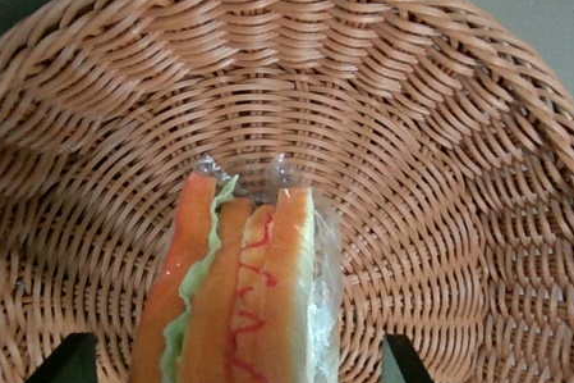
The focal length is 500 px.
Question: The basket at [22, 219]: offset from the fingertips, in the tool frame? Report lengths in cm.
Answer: 9.3 cm left, 3.3 cm up, 4.5 cm forward

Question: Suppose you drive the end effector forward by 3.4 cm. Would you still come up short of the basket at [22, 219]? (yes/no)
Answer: yes

